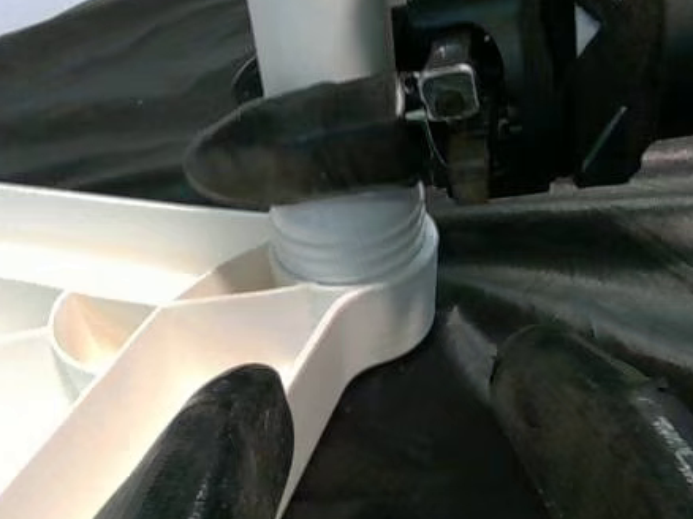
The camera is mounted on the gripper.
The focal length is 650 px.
A string stretched from point <79, 420> to point <434, 418> would measure 0.100 meters.
A string stretched from point <356, 268> to point <630, 219> would measure 0.122 meters.
A string stretched from point <434, 508> to point <609, 121> would measure 0.104 meters.
Between point <609, 121> and point <434, 418>, the object deeper in the scene is point <434, 418>.
Of point <405, 15> and point <630, 219>, the one nearer the lens is point <405, 15>.
The distance between the lens and point <356, 268> is 0.190 meters.
The distance between the lens and point <79, 420> is 0.170 meters.
The distance from the camera to point <434, 508> comes out to 0.165 meters.
